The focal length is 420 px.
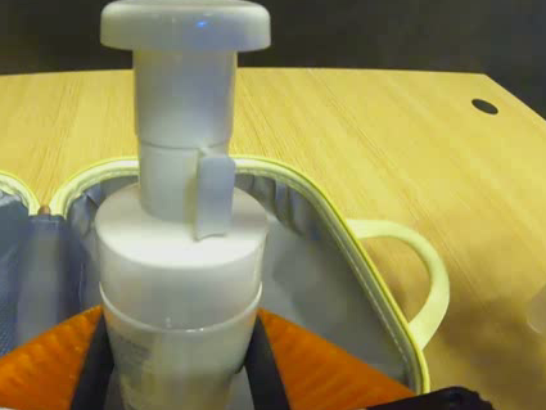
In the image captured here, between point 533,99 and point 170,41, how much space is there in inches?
20.76

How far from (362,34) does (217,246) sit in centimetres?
27.6

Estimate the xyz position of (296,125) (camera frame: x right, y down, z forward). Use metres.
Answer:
(0.016, -0.058, 0.265)

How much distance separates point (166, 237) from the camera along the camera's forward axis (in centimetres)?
8.4

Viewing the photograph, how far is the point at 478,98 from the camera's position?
34.0 centimetres

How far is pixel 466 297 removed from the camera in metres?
0.181

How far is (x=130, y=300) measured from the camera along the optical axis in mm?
86

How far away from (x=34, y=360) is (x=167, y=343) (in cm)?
3.7

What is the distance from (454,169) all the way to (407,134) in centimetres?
4.5

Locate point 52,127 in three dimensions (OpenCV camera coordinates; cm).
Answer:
(-13.3, -5.0, 21.8)

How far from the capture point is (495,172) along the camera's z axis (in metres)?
0.260

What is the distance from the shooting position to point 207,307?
88 millimetres

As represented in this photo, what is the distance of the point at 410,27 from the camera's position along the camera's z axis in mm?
300

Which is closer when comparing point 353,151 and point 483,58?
point 353,151

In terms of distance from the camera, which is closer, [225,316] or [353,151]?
[225,316]

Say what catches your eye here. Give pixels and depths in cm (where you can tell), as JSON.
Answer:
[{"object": "white pump bottle", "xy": [183, 230], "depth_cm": 8.6}, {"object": "small yellow suitcase", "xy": [388, 269]}]

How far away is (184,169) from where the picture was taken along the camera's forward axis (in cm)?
8.0

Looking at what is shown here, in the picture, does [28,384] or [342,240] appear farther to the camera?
[342,240]
